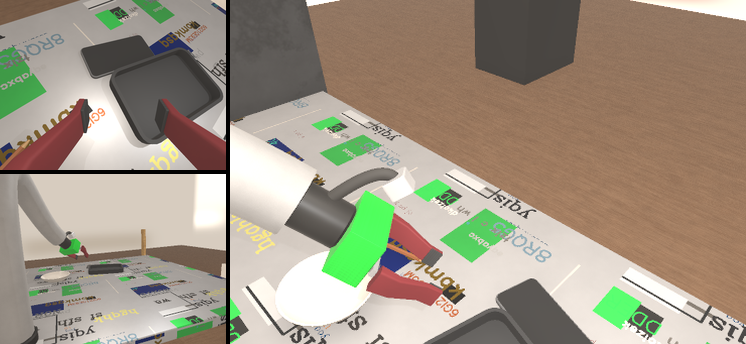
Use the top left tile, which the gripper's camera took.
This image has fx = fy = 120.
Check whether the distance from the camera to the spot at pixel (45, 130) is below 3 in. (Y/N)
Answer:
N
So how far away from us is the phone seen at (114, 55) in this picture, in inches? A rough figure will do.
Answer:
9
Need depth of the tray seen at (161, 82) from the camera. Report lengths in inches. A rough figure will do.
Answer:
9
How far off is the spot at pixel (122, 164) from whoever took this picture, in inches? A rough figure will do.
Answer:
7
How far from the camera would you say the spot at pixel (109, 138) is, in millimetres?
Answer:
179
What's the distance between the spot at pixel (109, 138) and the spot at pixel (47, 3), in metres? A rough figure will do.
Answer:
1.51
